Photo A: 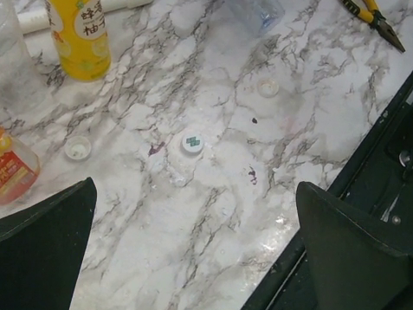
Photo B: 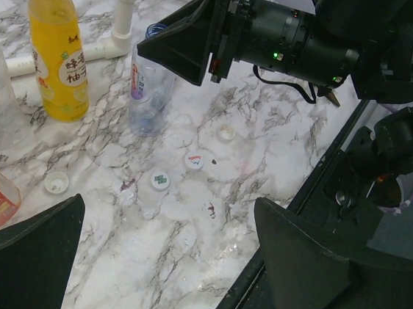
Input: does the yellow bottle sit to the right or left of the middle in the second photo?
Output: Left
